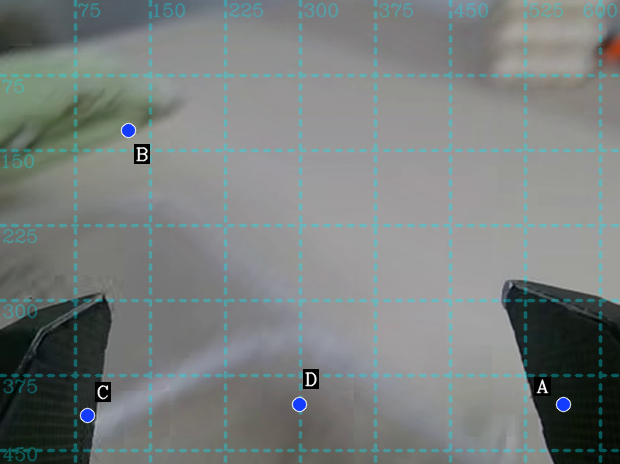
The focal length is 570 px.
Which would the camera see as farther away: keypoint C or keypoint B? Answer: keypoint B
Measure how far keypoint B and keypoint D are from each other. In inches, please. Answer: 12.1
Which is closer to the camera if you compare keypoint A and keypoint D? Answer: keypoint A
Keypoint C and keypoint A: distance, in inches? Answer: 2.8
